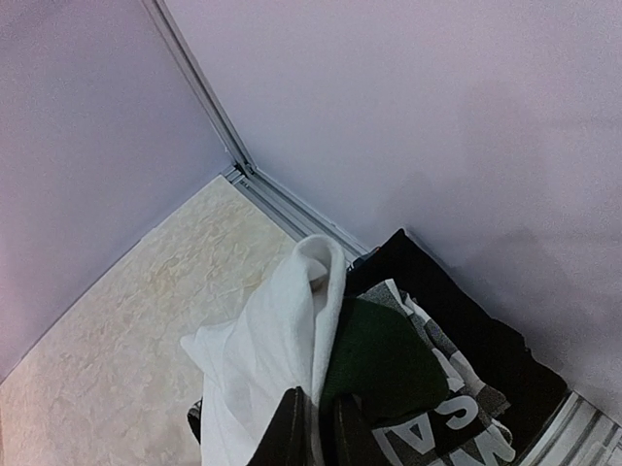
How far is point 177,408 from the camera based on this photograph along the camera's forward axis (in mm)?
393

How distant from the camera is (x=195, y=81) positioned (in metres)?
0.564

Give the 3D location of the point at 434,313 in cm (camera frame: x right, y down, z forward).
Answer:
(12.3, 8.2, 31.3)

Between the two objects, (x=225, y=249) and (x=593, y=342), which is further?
(x=225, y=249)

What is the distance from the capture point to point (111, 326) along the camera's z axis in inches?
20.67

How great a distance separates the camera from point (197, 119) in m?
0.625

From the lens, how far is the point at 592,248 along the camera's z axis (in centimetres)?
16.3

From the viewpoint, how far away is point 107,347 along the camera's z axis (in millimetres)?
498

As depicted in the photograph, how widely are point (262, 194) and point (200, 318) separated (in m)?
0.268

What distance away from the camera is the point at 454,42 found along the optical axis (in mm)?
157

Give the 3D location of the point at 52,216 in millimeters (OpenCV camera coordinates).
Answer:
(-514, -29, 517)

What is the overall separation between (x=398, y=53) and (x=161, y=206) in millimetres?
611

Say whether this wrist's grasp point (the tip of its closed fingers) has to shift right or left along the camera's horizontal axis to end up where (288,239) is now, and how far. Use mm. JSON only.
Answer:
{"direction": "left", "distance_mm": 40}

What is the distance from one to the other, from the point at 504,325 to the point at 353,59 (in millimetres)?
297

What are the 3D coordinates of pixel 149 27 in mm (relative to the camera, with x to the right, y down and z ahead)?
(-295, -369, 470)

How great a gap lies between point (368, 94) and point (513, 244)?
0.556 ft

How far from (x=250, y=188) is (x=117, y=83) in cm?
33.6

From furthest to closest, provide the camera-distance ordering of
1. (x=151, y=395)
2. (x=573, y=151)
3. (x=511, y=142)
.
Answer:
(x=151, y=395), (x=511, y=142), (x=573, y=151)

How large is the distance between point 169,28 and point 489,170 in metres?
0.568

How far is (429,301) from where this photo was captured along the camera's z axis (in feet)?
1.042

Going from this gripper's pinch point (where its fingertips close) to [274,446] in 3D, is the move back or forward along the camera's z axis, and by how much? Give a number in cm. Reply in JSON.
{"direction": "back", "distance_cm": 3.1}

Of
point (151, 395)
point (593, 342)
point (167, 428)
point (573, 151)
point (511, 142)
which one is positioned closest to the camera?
point (573, 151)

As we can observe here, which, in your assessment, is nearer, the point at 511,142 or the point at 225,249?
the point at 511,142

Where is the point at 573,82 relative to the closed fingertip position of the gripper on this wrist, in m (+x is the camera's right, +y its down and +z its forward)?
(0.125, -0.125, 0.021)

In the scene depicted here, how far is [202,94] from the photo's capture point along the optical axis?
588mm

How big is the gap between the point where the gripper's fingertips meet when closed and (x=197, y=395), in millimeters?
383

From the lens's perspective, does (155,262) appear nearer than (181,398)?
No
